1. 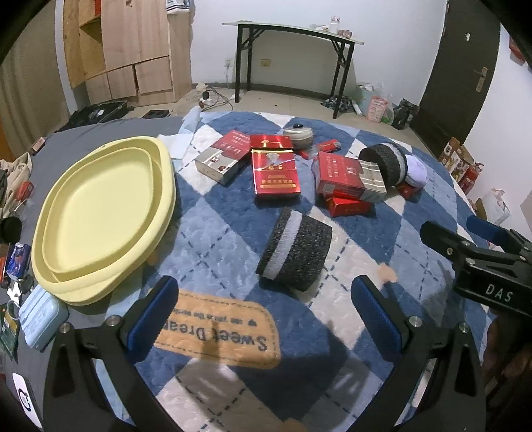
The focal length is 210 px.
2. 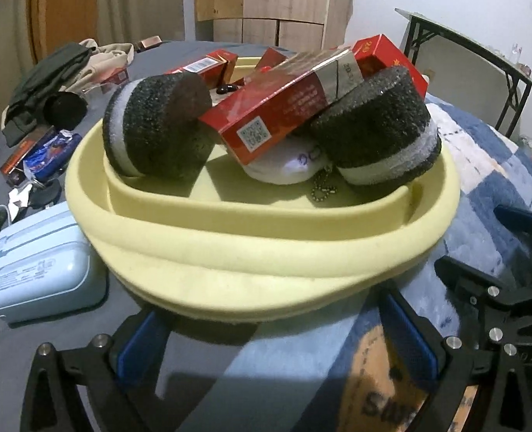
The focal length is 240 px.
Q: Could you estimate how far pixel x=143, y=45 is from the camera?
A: 39.2 cm.
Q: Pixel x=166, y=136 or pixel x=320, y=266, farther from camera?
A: Pixel x=166, y=136.
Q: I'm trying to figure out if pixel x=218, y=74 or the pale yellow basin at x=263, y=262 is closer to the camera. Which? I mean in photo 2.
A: The pale yellow basin at x=263, y=262.
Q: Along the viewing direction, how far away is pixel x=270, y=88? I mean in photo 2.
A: 10.2 cm.
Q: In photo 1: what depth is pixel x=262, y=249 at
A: 22.4 cm.
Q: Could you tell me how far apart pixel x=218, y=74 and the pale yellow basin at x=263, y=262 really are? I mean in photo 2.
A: 17.0 cm.
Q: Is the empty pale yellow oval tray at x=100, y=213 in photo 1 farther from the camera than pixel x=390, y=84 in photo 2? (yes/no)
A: Yes.
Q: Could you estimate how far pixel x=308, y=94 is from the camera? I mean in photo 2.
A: 10.2 cm.
